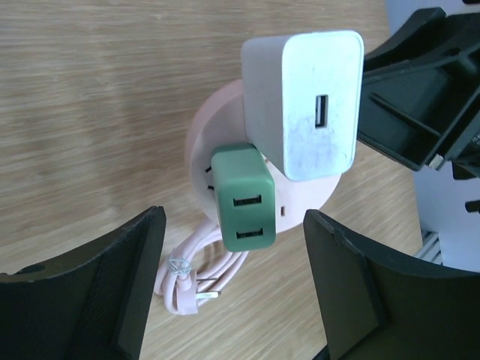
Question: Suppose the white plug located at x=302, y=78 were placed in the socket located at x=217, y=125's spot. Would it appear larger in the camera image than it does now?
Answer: no

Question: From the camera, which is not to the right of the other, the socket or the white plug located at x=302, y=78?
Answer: the socket

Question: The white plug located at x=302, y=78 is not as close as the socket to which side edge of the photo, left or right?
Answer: left

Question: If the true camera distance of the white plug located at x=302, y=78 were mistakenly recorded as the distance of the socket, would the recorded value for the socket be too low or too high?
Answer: too low

